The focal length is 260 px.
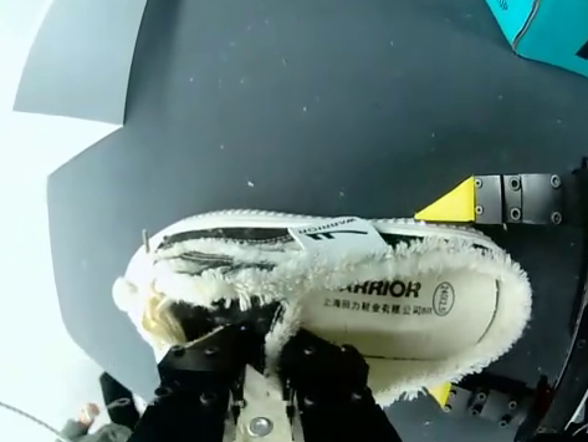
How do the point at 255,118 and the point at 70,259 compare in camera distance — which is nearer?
the point at 255,118

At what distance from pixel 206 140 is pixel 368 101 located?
0.13 metres

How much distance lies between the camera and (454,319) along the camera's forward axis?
0.367 ft

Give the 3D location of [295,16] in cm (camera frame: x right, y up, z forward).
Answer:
(0.7, 15.9, 16.0)

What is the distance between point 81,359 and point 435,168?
1.77 m

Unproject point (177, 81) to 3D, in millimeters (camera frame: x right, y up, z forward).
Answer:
(-108, 136, 209)

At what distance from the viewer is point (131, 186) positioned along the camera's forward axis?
24.0cm

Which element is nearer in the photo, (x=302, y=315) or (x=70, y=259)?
(x=302, y=315)

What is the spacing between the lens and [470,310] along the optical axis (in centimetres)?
10.8

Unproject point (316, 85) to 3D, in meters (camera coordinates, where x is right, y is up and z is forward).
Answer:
(0.017, 0.090, 0.160)

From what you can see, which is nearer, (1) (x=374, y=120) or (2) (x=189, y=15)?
(1) (x=374, y=120)

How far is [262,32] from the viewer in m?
0.17

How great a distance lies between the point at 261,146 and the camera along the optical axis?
178 millimetres

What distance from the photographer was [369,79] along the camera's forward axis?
0.14m

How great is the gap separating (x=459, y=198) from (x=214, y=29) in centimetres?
23.9

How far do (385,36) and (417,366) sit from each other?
197 mm

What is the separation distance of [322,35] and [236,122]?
93 mm

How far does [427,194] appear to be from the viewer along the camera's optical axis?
5.44 inches

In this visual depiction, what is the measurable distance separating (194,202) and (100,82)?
0.20m

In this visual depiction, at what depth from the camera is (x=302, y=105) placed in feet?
0.54

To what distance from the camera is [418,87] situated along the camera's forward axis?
0.13 metres

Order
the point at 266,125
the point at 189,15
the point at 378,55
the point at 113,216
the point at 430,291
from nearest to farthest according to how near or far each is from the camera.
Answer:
1. the point at 430,291
2. the point at 378,55
3. the point at 266,125
4. the point at 189,15
5. the point at 113,216

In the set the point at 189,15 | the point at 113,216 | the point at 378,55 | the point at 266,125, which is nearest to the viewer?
the point at 378,55
